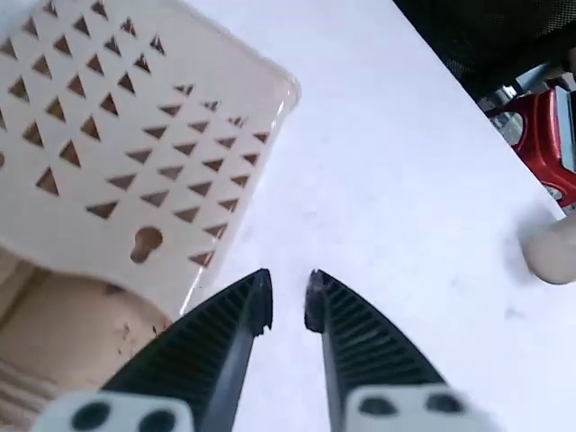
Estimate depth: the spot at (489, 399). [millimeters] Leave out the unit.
333
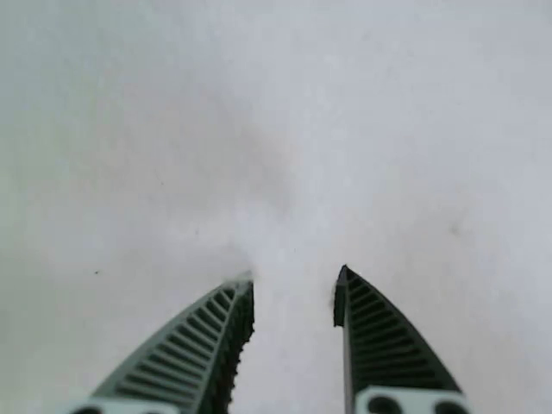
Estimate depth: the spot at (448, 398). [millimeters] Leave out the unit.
76
